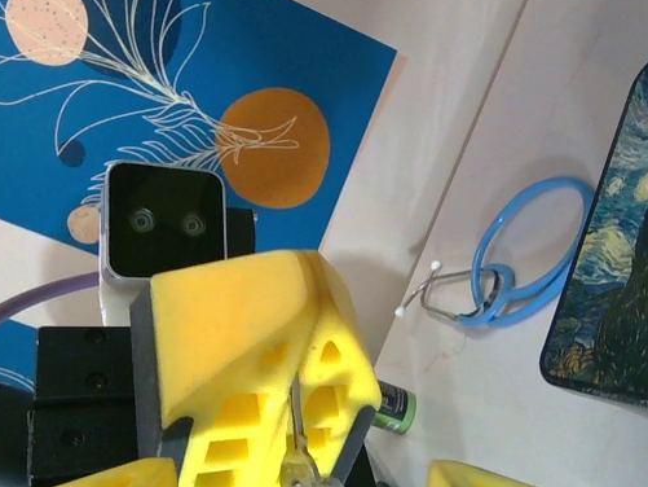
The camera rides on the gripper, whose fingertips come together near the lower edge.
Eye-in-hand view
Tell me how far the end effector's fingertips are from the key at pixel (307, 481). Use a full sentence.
The straight-line distance between the gripper tips and the key at pixel (307, 481) is 1.8 cm.
